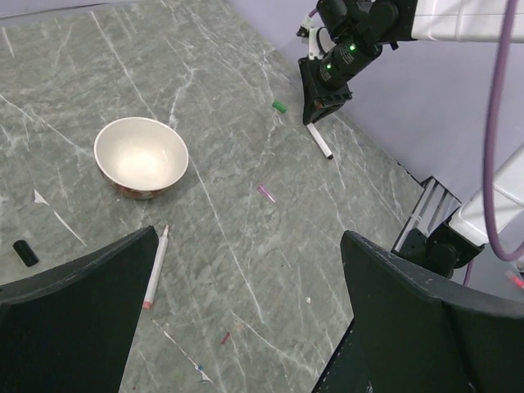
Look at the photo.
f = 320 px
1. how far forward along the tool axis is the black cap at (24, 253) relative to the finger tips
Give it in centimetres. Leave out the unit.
9.5
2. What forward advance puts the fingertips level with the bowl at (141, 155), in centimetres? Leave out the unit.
25.3
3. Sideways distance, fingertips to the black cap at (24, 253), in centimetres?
left 26.1
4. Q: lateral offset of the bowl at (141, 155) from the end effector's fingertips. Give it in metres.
left 0.168
